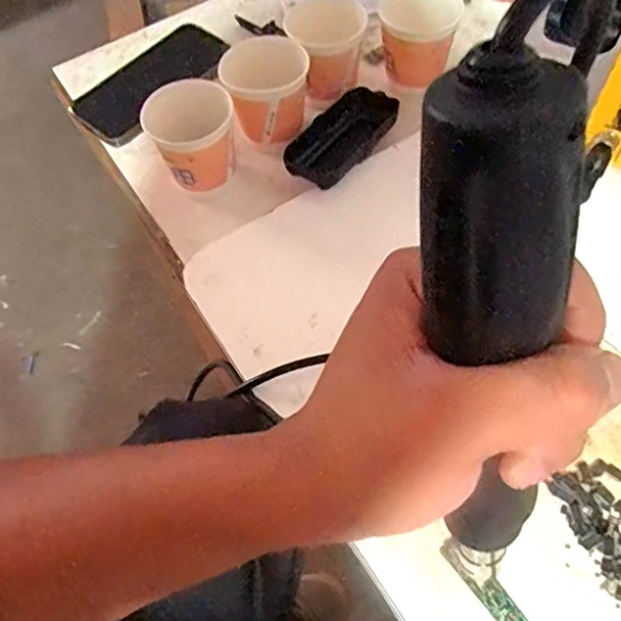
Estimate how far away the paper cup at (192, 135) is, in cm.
46.8
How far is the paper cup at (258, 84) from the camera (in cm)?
47.8
